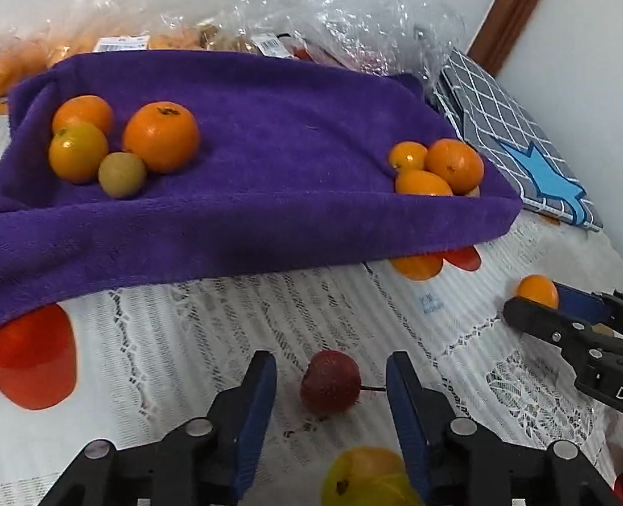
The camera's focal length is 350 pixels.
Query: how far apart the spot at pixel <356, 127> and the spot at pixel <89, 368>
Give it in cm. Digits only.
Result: 27.0
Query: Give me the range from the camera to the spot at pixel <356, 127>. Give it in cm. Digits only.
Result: 29.2
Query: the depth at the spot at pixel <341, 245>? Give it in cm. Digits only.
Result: 16.8
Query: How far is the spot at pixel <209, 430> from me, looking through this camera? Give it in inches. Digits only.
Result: 2.8
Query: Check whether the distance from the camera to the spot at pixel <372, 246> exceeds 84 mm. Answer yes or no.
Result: Yes
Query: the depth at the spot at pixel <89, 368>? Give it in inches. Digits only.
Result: 4.1
